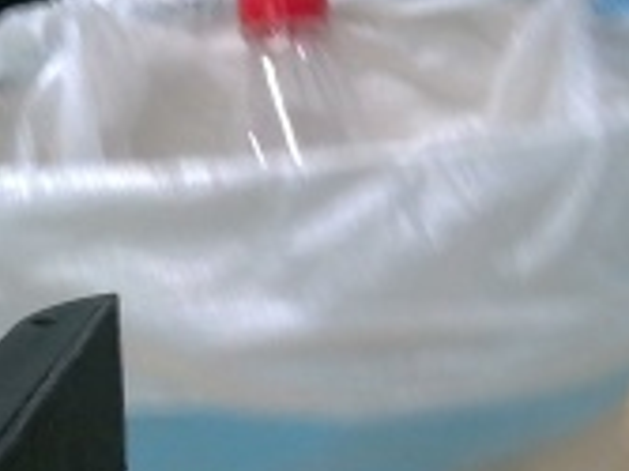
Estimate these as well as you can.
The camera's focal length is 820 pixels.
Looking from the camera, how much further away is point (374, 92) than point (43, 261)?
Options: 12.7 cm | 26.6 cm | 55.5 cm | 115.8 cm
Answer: 12.7 cm
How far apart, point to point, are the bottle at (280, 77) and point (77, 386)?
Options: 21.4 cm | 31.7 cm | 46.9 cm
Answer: 21.4 cm
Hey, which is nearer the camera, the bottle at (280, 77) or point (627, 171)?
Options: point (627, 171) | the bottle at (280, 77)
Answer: point (627, 171)
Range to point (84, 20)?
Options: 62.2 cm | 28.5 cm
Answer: 28.5 cm
